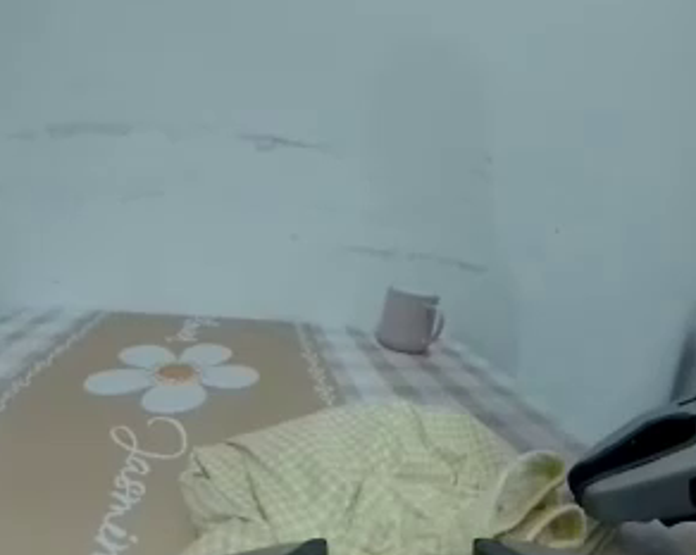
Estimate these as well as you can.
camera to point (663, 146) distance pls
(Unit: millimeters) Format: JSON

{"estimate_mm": 728}

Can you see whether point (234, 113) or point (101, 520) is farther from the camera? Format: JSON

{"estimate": "point (234, 113)"}

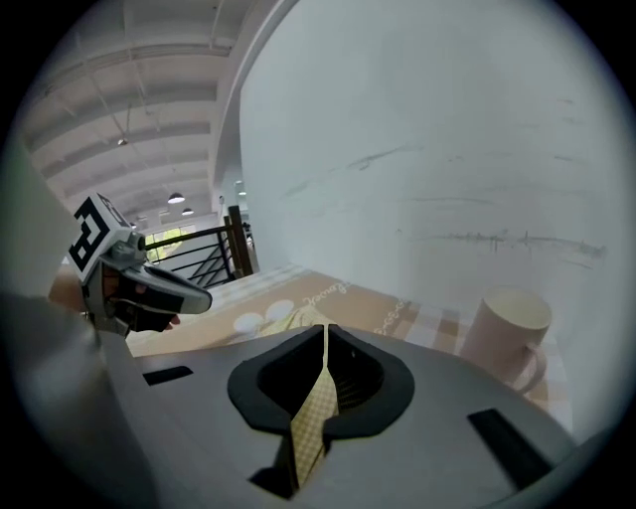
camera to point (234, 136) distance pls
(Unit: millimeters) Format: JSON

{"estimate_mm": 1510}

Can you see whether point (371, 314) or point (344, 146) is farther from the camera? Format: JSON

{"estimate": "point (344, 146)"}

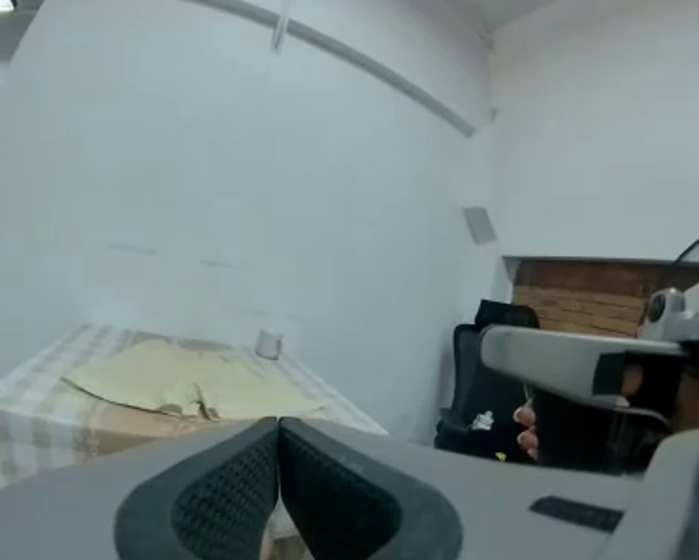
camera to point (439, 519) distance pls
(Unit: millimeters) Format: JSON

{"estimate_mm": 51}

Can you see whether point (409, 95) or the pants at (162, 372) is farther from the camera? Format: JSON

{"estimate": "point (409, 95)"}

